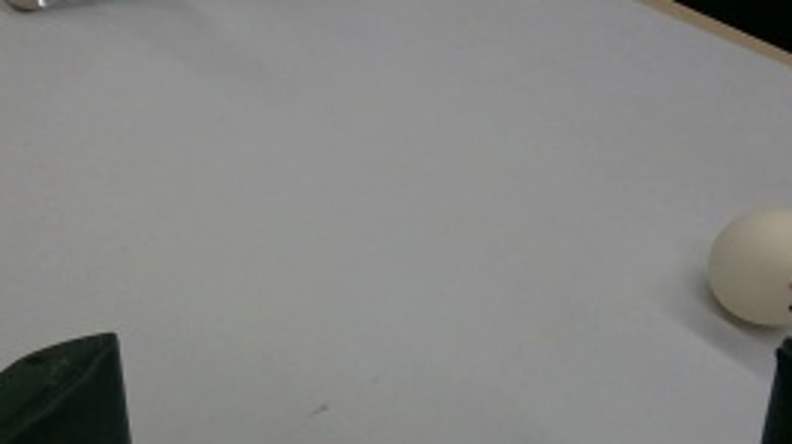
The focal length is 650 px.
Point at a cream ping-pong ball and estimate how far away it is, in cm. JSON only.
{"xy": [775, 259], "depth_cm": 20.4}
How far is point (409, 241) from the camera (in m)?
0.23
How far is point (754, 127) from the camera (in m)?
0.33
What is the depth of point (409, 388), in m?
0.19
